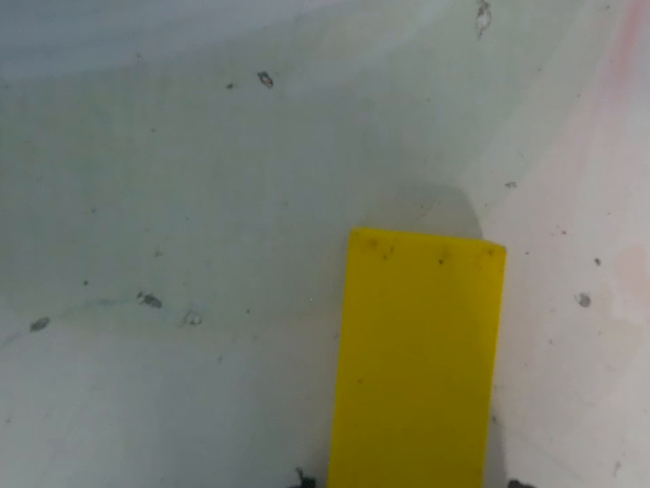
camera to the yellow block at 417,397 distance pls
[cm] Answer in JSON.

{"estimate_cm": 8}

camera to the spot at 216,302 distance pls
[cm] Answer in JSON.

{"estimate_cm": 10}

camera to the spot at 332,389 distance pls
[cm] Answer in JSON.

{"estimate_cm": 10}

